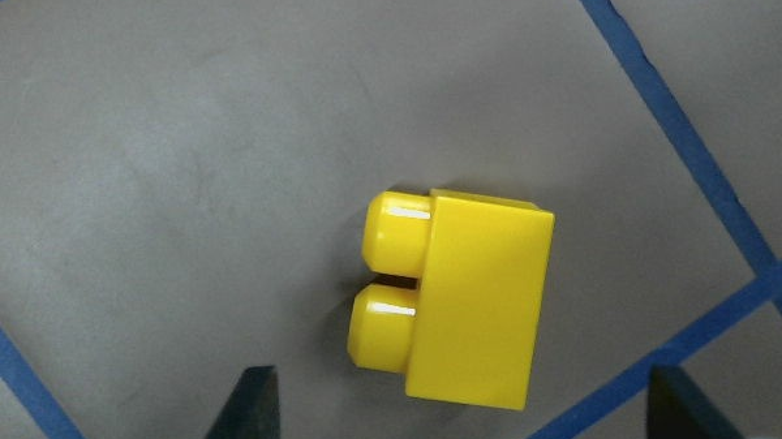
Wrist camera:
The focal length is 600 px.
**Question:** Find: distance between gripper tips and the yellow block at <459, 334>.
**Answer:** 2.5 centimetres

